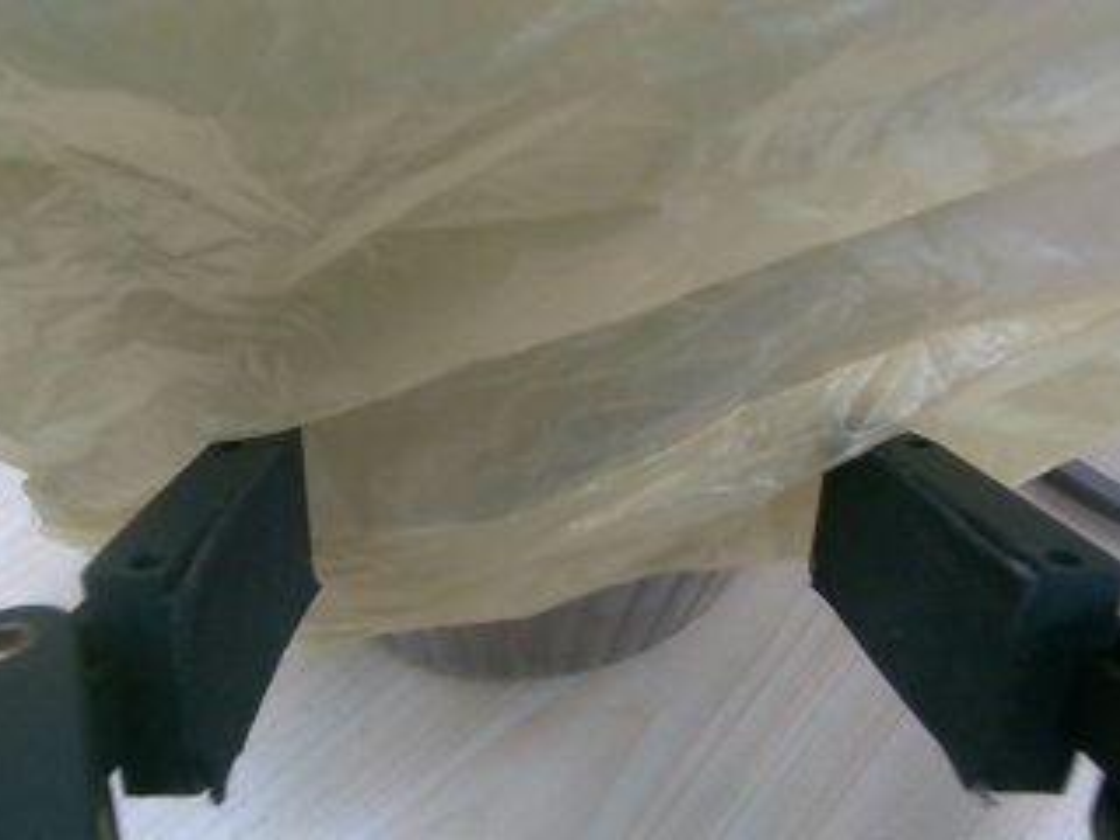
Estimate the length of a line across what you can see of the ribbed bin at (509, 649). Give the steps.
True span ≈ 8.6 cm
Edge pixels: (425, 666), (715, 601)
Apparent span = √((715 - 425)² + (666 - 601)²) = 297 px
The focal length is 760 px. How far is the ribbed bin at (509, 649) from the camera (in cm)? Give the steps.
Distance = focal length × true span / apparent span = 760 × 8.6 / 297 = 22.0 cm
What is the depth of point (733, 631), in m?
0.230
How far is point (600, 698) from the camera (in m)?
0.219
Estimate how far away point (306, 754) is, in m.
0.212
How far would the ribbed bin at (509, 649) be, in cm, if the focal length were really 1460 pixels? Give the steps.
Distance = focal length × true span / apparent span = 1460 × 8.6 / 297 = 42.3 cm
